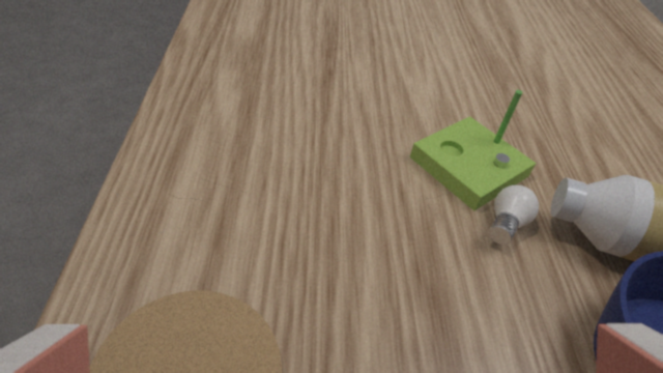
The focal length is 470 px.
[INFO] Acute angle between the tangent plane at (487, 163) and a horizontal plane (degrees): 0
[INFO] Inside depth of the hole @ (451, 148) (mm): 6
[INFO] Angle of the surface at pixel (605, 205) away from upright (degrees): 40
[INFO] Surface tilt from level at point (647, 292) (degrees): 78
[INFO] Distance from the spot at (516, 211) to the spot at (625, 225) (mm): 68
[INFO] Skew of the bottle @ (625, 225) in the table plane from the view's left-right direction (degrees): 19
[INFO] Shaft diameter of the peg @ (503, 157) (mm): 11
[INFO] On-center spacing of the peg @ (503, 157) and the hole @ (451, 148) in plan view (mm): 41
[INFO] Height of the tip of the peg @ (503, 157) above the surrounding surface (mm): 7
